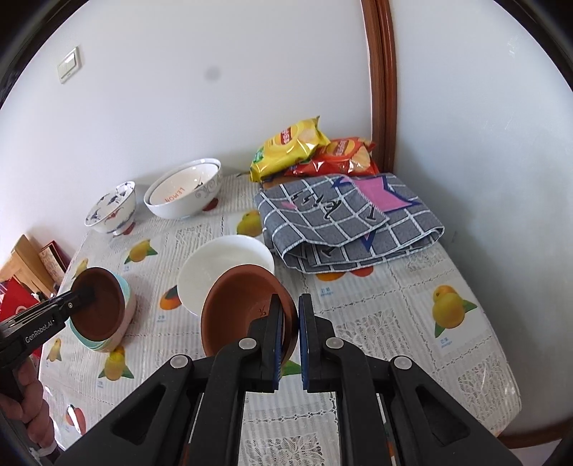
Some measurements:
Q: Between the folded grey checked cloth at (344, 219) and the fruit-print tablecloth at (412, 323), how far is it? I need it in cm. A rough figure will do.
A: 18 cm
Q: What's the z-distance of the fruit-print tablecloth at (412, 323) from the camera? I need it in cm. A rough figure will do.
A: 23 cm
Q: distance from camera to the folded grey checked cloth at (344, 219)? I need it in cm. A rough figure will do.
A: 33 cm
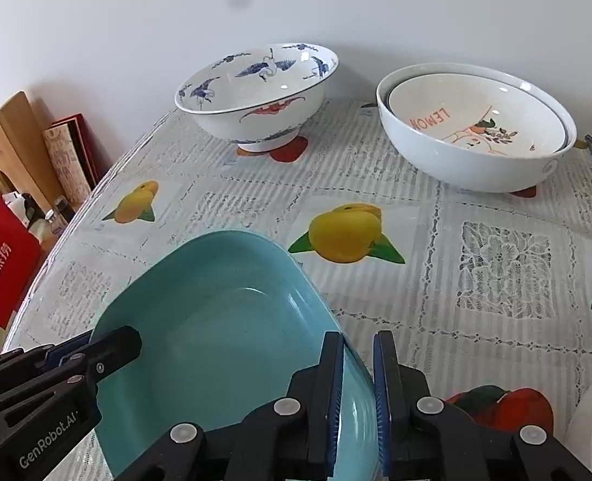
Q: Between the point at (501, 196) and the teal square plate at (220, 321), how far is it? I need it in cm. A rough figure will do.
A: 26 cm
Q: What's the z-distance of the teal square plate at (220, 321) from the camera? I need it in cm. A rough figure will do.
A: 16 cm
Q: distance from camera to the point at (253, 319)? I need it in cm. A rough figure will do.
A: 16 cm
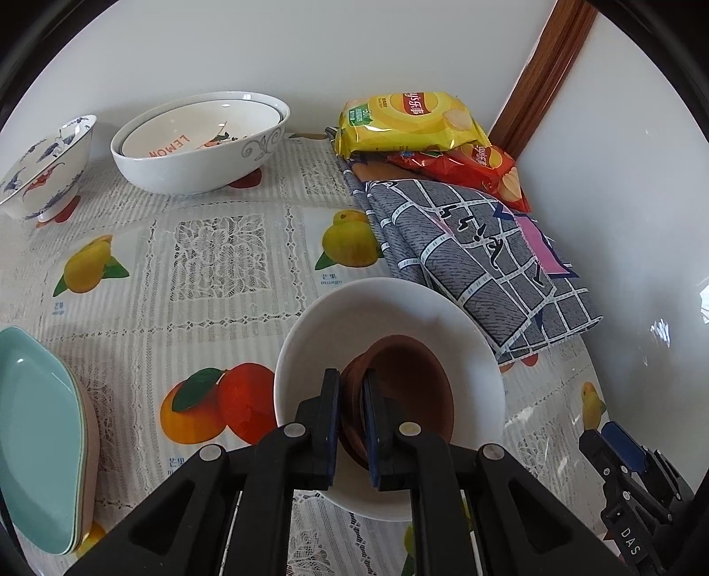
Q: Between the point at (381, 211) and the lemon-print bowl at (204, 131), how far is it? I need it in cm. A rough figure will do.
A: 26 cm
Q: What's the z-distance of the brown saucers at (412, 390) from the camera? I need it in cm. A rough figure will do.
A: 13 cm
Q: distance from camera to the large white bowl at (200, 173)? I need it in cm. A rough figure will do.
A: 18 cm
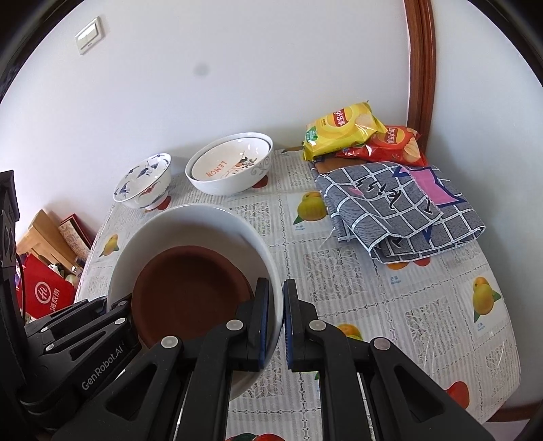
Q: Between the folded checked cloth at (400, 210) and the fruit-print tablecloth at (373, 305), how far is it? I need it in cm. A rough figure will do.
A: 16 cm
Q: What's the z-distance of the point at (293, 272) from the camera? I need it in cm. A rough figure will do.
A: 29 cm
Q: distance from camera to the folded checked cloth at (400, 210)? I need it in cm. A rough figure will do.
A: 29 cm
